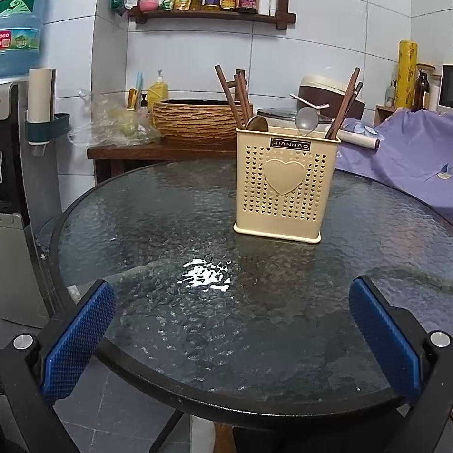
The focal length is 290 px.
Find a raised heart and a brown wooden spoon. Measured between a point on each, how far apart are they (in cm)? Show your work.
Raised heart: at (285, 185), depth ≈ 40.0 cm
Brown wooden spoon: at (256, 123), depth ≈ 42.1 cm
Offset across the image ≈ 9.9 cm
Depth offset = 42.1 − 40.0 = 2.1 cm
Straight-line distance = √(offset across the image² + depth offset²) = √(9.9² + 2.1²) = 10.1 cm
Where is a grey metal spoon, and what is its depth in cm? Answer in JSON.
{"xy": [308, 120], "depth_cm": 42.3}
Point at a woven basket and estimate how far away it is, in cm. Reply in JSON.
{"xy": [201, 119], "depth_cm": 94.5}
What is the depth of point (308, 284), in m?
0.334
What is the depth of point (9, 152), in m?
0.689
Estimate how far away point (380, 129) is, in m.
1.180
